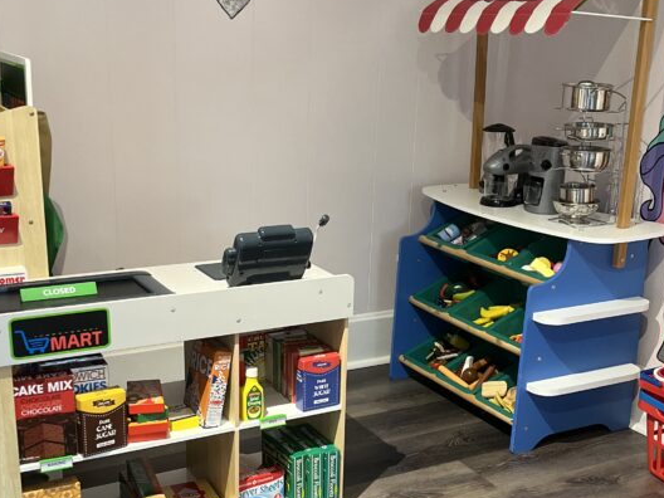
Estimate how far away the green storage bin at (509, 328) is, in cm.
354.3
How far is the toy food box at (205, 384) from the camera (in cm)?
268.9
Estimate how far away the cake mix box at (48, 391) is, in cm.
246.3
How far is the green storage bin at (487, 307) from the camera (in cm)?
386.1
